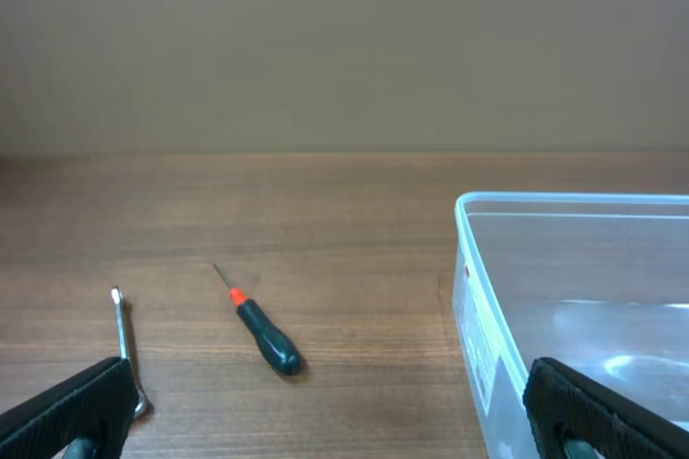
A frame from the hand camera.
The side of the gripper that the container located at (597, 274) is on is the right.
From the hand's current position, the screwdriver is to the left.
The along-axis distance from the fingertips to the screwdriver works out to sixteen centimetres.
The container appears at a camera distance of thirty-three centimetres.
